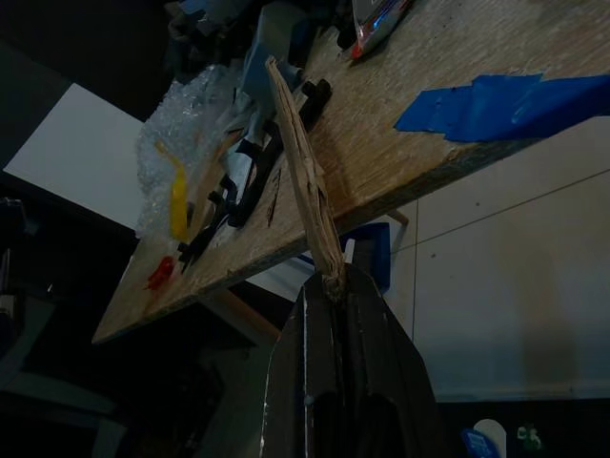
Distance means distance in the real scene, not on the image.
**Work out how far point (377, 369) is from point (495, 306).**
89.1 cm

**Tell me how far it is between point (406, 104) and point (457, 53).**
2.6 cm

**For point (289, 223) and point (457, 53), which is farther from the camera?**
Point (289, 223)

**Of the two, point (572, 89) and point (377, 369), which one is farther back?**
Point (572, 89)

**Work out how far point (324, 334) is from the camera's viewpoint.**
7.5 cm

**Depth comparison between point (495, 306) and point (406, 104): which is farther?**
Point (495, 306)

